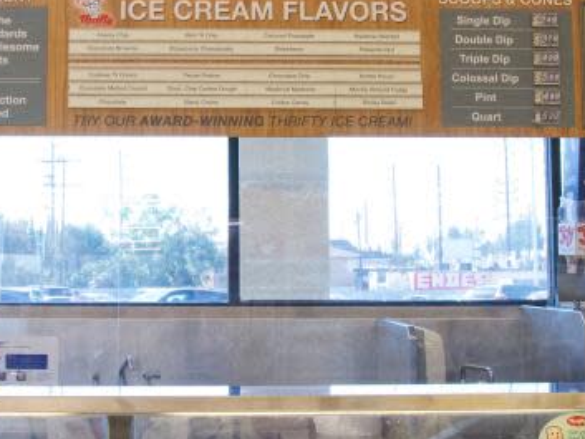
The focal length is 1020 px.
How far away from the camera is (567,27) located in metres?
3.09

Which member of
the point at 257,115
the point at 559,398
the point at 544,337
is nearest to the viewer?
the point at 559,398

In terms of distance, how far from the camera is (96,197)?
3.17 meters

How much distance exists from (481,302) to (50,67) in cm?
235

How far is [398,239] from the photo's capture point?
13.9 ft

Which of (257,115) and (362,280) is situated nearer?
(257,115)

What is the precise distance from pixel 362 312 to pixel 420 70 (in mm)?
1416

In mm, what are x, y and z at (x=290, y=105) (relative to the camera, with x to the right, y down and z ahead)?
(-6, -332, 2959)

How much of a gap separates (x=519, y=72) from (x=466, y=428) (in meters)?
1.19

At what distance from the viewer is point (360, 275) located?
13.9 ft

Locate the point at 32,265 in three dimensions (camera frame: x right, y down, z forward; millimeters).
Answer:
(-842, 150, 3271)

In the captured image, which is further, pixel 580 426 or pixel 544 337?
pixel 544 337

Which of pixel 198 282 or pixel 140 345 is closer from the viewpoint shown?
pixel 140 345

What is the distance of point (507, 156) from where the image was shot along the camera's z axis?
464 centimetres

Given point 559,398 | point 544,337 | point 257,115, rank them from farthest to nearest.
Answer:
point 544,337 → point 257,115 → point 559,398

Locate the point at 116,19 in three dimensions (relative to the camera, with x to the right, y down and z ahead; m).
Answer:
(-0.51, -0.58, 2.92)

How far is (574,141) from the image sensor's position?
4.50m

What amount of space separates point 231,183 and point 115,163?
1273 millimetres

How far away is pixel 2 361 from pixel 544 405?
162 centimetres

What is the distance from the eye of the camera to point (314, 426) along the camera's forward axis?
7.67 ft

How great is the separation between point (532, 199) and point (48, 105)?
2.52m

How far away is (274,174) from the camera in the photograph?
178 inches

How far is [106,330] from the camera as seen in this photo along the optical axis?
310 centimetres
